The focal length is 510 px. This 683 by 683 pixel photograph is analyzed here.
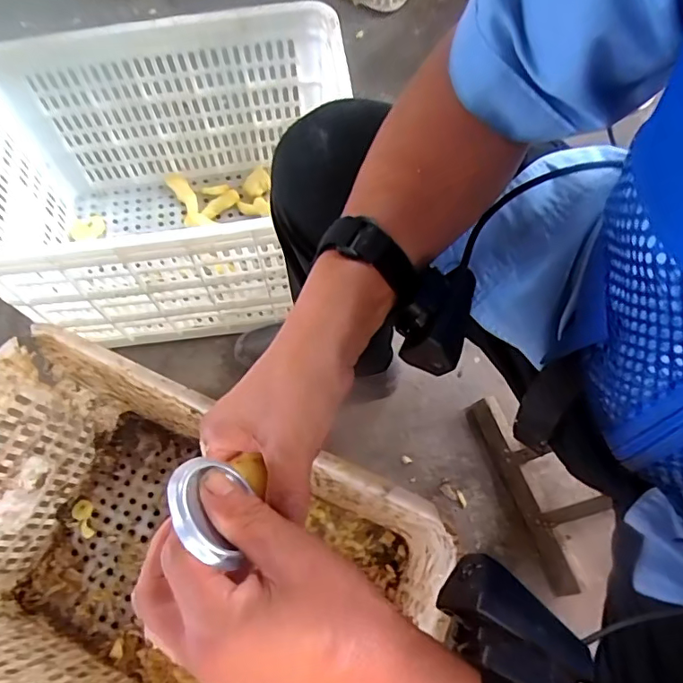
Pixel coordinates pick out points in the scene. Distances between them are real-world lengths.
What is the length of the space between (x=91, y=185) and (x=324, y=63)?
1.516ft

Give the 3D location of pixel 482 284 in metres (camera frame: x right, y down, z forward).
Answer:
(0.109, -0.044, 0.414)

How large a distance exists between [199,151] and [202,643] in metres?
0.876

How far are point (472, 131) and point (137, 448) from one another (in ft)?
2.140

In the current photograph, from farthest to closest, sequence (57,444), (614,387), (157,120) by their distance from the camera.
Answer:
(157,120) > (57,444) > (614,387)

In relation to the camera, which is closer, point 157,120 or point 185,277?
point 185,277

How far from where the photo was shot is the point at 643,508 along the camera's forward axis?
35.5cm

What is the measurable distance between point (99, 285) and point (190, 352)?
0.216 metres

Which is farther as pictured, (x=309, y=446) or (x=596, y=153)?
(x=596, y=153)

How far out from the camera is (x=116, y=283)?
663 mm

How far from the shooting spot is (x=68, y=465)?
68.3cm

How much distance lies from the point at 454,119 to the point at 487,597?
0.881 ft

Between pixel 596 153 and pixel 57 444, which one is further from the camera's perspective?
pixel 57 444

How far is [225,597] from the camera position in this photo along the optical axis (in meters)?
0.207

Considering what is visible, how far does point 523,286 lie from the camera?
39.7cm

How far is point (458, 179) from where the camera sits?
33.2 centimetres

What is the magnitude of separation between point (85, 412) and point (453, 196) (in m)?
0.584

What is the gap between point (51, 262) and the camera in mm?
578

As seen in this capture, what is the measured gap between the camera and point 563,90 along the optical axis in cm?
29.0

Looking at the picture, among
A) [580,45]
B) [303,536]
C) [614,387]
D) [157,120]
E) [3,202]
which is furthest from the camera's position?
[157,120]

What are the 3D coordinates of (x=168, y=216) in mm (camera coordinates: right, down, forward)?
(-314, -225, 919)

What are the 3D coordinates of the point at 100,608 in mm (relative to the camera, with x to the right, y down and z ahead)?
(-340, 376, 670)

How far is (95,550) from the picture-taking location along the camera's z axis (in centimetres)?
69.7
